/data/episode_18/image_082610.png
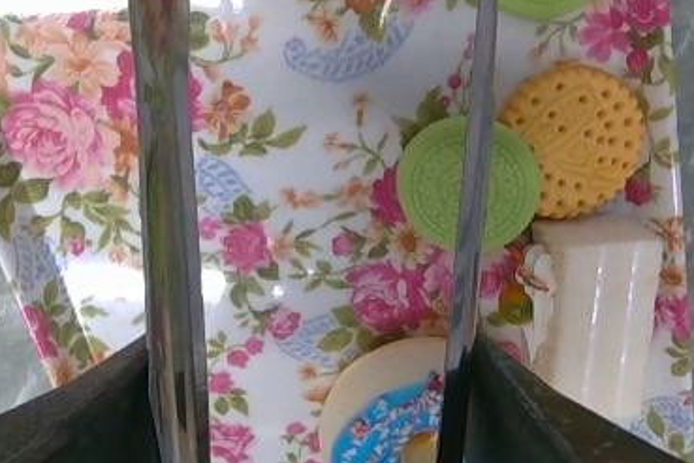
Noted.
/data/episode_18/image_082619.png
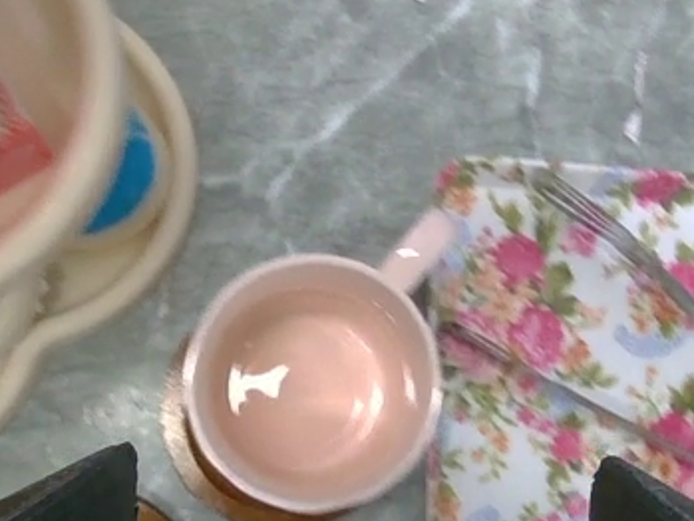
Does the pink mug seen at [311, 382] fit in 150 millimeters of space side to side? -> yes
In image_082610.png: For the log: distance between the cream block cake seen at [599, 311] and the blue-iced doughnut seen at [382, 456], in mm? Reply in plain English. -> Straight-line distance, the cream block cake seen at [599, 311] to the blue-iced doughnut seen at [382, 456]: 83 millimeters.
